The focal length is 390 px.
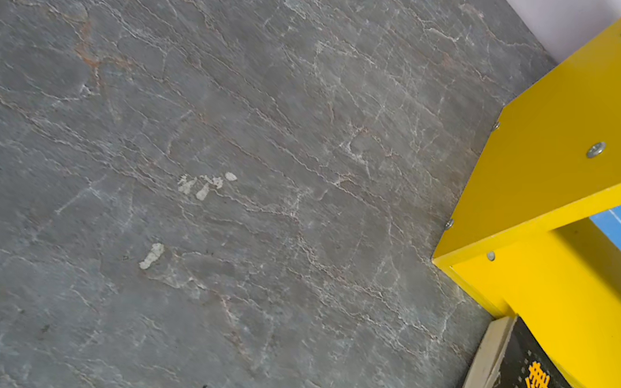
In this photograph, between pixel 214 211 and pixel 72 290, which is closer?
pixel 72 290

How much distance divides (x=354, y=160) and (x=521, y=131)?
0.484 feet

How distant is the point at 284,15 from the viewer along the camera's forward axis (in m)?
0.345

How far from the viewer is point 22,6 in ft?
0.909

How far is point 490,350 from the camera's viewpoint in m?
0.276

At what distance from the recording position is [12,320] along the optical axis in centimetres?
21.7

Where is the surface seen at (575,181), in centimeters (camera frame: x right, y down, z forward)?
(15.4, -0.7, 20.9)

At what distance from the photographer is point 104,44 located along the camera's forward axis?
0.286 meters

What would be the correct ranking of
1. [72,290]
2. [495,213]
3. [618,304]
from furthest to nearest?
[618,304] > [495,213] > [72,290]

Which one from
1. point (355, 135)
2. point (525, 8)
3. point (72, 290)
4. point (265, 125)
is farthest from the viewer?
point (525, 8)

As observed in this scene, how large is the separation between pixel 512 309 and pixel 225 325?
0.768ft

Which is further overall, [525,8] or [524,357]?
[525,8]

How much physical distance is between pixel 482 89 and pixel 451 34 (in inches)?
2.51

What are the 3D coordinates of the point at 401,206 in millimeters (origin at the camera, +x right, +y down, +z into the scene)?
(78, 10, 318)

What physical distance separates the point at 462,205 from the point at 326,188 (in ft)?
0.406

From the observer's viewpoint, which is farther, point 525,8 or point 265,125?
point 525,8

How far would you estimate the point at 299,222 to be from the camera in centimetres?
28.5

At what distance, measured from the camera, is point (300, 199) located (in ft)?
0.956

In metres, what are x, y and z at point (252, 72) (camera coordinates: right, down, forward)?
(-0.041, -0.084, 0.315)

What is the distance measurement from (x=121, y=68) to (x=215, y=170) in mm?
84

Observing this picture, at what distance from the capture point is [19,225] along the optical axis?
0.767 ft

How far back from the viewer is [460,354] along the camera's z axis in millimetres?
290

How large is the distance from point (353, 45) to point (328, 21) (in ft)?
0.094
